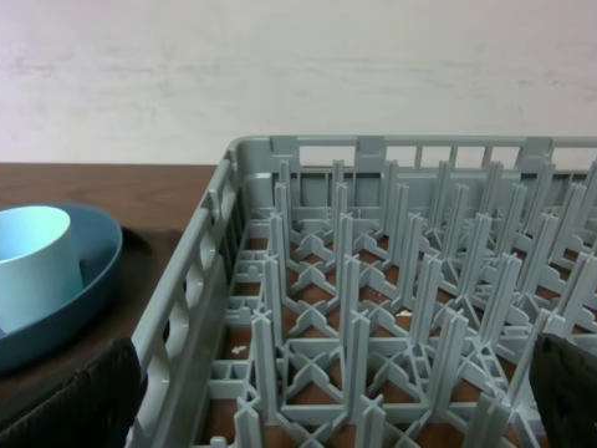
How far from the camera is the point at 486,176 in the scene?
16.60 inches

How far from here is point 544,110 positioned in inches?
21.14

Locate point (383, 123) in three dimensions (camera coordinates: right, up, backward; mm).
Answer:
(122, 143, -568)

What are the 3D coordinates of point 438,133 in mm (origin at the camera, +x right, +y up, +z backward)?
(202, 130, -568)

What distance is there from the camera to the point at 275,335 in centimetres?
28.7

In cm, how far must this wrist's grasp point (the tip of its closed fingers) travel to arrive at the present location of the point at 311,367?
19.0

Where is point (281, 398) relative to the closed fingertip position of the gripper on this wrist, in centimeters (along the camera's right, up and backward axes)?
(-1.7, -7.6, -16.2)

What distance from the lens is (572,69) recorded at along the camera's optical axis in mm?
507

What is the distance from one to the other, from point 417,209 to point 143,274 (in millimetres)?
293

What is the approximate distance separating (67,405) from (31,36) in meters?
0.634

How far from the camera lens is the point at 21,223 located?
0.325m

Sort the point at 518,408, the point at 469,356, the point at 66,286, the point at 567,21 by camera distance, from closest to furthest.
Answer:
the point at 518,408
the point at 469,356
the point at 66,286
the point at 567,21

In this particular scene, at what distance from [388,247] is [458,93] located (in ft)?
0.901

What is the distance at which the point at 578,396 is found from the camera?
73 mm

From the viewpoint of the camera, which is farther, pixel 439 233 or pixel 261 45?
pixel 261 45

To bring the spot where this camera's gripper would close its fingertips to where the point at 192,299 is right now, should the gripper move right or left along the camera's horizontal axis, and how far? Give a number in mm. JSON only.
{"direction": "left", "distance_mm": 75}

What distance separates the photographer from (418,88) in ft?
1.770

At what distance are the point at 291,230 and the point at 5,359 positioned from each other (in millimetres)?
254

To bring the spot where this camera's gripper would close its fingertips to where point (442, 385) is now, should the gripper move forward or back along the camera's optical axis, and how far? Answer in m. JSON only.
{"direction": "forward", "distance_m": 0.141}

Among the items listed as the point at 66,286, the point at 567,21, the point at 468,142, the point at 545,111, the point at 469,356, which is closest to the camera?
the point at 469,356

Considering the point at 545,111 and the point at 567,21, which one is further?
the point at 545,111

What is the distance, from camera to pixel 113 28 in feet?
1.757

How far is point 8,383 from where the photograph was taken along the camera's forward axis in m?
0.292

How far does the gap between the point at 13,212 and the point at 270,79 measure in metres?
0.347

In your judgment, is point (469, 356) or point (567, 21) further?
point (567, 21)

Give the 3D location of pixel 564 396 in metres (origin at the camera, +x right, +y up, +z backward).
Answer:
(0.054, -0.035, -0.077)

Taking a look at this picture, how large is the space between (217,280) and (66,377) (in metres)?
0.243
